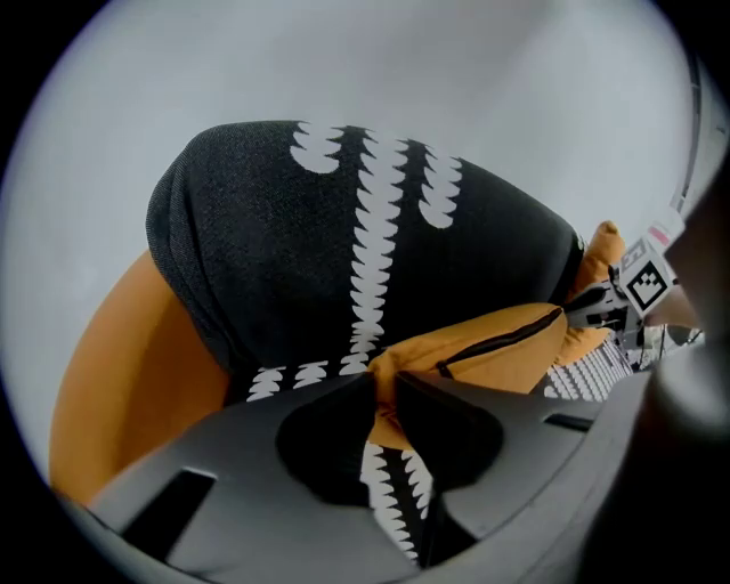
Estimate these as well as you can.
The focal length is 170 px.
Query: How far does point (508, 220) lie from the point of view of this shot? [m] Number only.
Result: 0.20
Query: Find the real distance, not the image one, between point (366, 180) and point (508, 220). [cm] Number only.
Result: 21
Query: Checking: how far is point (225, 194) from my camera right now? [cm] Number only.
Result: 12
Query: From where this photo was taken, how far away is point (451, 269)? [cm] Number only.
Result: 21
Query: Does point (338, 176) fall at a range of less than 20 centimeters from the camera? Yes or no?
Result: yes
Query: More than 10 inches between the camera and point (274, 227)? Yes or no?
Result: no
